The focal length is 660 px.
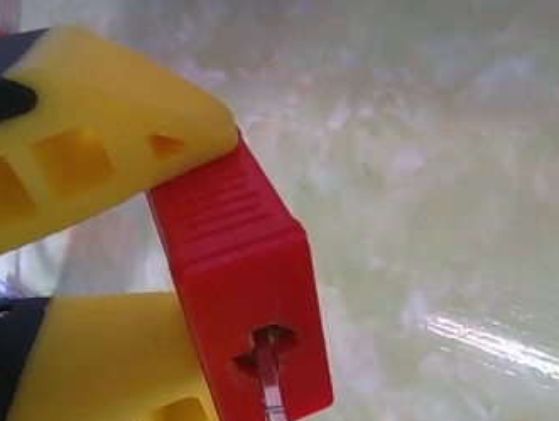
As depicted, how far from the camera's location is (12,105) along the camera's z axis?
9.6cm

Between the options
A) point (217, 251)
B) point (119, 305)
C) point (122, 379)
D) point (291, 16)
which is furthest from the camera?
point (291, 16)

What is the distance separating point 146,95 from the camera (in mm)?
108

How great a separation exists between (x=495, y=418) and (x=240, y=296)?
0.176 metres

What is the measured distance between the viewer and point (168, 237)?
0.098 m

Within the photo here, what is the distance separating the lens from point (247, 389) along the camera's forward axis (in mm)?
104

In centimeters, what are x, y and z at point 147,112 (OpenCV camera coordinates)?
(-2.1, -1.5, 10.6)

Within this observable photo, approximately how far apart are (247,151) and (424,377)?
17.2 centimetres

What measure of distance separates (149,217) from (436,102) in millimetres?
201

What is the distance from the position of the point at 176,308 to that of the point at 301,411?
4.4cm

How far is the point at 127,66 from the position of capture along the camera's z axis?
115mm

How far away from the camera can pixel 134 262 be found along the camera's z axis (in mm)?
403

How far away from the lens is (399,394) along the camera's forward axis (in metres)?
0.266

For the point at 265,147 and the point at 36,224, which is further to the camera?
the point at 265,147

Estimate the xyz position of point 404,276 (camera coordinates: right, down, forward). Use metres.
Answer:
(0.050, 0.026, 0.259)

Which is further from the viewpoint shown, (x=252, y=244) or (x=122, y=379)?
(x=122, y=379)

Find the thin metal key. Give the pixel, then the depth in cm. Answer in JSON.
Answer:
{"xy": [279, 404], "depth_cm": 9.6}

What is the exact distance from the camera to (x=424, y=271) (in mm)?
252
